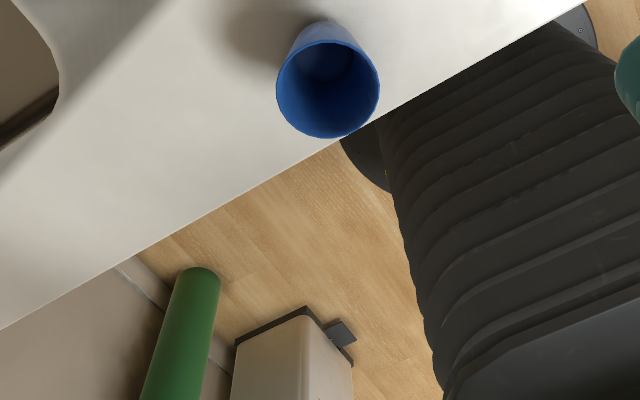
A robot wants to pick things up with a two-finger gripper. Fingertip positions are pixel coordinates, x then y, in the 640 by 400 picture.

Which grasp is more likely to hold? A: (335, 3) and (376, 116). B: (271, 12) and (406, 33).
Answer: A

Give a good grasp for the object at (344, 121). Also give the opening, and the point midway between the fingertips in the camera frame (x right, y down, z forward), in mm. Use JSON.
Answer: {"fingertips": [[265, 60], [384, 50]], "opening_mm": 88, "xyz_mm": [3, -107, 414]}

